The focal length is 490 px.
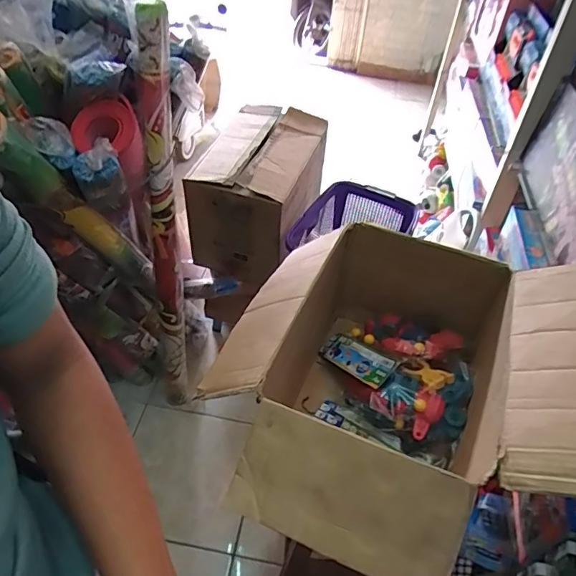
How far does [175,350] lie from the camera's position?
1505 mm

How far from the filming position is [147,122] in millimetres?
1017

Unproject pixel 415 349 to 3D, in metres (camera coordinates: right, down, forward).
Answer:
(0.225, 0.109, 0.866)

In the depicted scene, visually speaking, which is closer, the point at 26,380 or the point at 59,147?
the point at 26,380

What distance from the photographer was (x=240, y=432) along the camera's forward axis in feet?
5.434

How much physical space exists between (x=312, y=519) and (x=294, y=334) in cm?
48.7

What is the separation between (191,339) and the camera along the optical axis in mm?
1883

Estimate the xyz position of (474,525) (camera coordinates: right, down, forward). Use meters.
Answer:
(0.431, 0.549, 1.137)

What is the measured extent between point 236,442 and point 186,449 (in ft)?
0.548

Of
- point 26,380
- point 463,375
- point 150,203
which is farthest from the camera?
point 150,203

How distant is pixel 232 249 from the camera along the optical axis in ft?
4.748

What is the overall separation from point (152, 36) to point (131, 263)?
599 millimetres

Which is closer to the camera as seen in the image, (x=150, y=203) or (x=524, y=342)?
(x=524, y=342)

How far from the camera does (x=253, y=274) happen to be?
1.475m

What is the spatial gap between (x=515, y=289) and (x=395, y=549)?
44.5 centimetres

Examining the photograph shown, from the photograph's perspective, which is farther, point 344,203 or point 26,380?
point 344,203

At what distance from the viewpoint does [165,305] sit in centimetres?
142.4

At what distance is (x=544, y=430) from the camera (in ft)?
1.887

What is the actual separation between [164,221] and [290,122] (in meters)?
0.604

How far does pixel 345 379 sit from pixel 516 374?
319mm

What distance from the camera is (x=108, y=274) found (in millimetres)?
1282

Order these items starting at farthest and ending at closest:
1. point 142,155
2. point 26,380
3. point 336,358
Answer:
point 142,155 → point 336,358 → point 26,380

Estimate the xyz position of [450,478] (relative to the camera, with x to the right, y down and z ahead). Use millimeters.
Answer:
(184, 216, 559)
